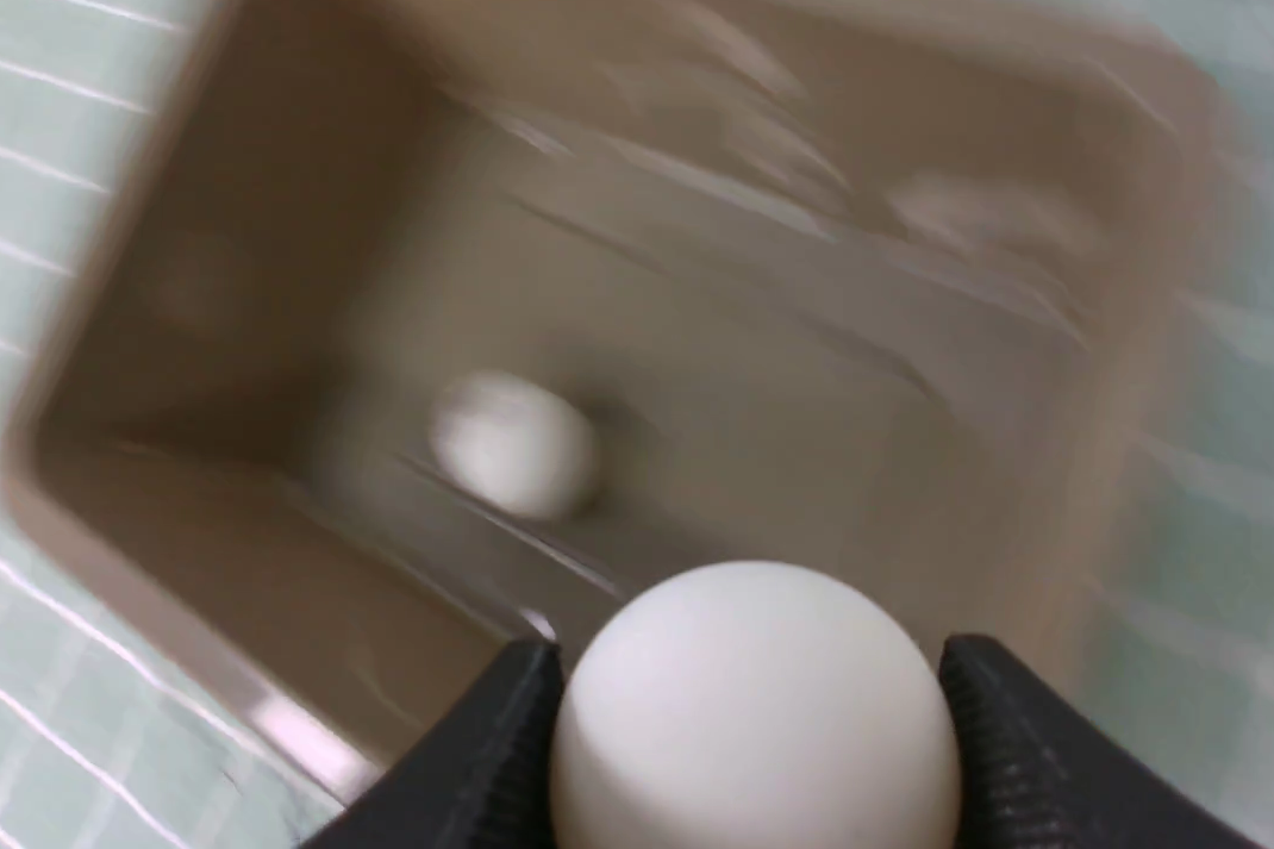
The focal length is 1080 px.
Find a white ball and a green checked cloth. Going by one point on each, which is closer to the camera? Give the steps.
White ball: pixel (756, 731), depth: about 9.3 cm
Green checked cloth: pixel (1269, 686), depth: about 27.7 cm
Comparison: 9.3 < 27.7
Answer: white ball
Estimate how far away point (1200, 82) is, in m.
0.22
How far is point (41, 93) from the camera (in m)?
0.53
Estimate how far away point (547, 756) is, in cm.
10.4
